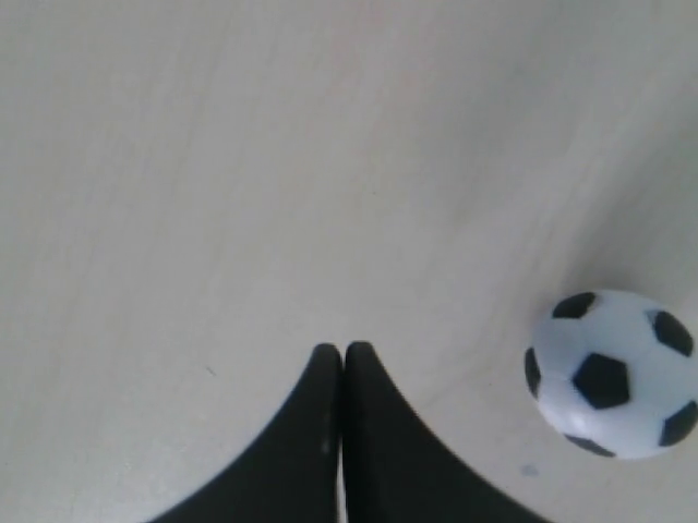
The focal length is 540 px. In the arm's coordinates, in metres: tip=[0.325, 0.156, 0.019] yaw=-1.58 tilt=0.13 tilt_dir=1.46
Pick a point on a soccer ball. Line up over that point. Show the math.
Soccer ball: pixel (615, 375)
Where the gripper would land: (356, 327)
Error right in the image ≈ 0.052 m
Error up in the image ≈ 0.012 m (measured parallel to the ground, though from here the point appears below the landing spot)
Image right, in the arm's axes = (cos(yaw), sin(yaw)) = (cos(-1.58), sin(-1.58)) = (-0.009, -1.000)
Image up, in the arm's axes = (-sin(yaw), cos(yaw)) = (1.000, -0.009)
Move = error right × image right + error up × image up = 0.052 × (-0.009, -1.000) + 0.012 × (1.000, -0.009) = (0.012, -0.052) m
Target = tip + move = (0.325, 0.156) + (0.012, -0.052) = (0.337, 0.104) m
Length of the move = √(0.012² + (-0.052)²) = 0.053 m
Lined up before moving (within 0.02 m)? 0.053 ≥ 0.02, so no
